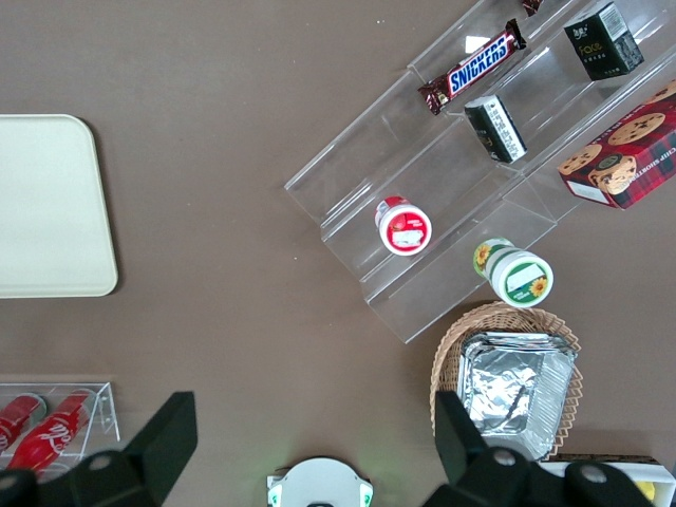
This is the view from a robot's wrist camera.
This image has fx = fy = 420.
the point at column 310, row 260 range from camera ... 629 millimeters
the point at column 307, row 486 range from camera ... 693 millimeters
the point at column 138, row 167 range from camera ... 581 millimeters
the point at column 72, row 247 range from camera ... 608 millimeters
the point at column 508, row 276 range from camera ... 382 millimeters
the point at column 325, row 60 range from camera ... 545 millimeters
